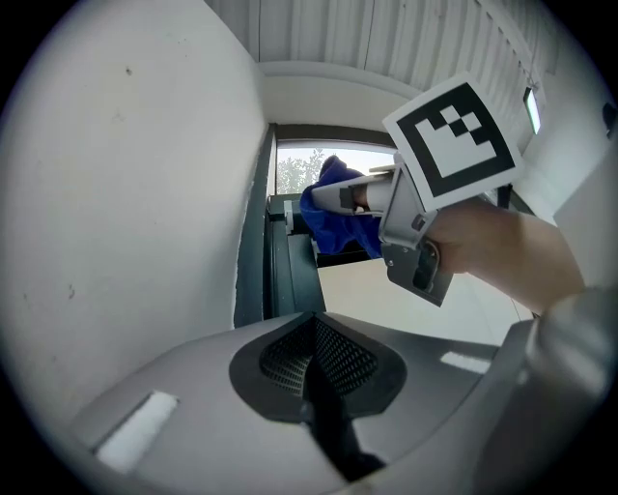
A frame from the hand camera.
**Question:** please estimate depth for the cloth seen at (x=333, y=221)
Answer in cm.
**Answer:** 16.4 cm.

**Question:** In terms of depth, which comes first from the camera: pixel (x=289, y=134) or pixel (x=256, y=204)?
**Answer:** Pixel (x=256, y=204).

**Question:** Is pixel (x=189, y=246) out past 6 cm from the camera?
**Answer:** Yep.

**Question:** Distance, pixel (x=189, y=246) to the cloth seen at (x=333, y=221)? Answer in cm.
**Answer:** 13.8 cm.

**Question:** Does the camera see pixel (x=224, y=164) from a shorter distance than pixel (x=308, y=159)?
**Answer:** Yep.

**Question:** is pixel (x=228, y=117) closer than 34 cm to the camera
**Answer:** Yep.

**Question:** From the camera's point of view, is pixel (x=288, y=196) more than 40 cm away?
**Answer:** Nope.

